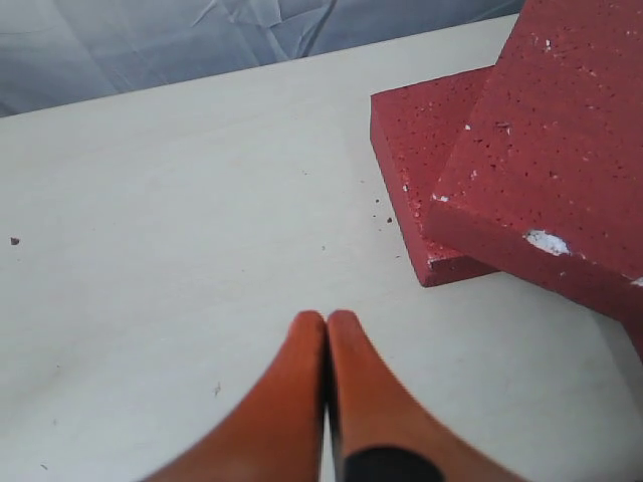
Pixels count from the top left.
Input: From fingertips to the tilted brick at (563, 132), what's the distance? No need to be exact. Reply in plain English.
Output: About 178 mm from the tilted brick at (563, 132).
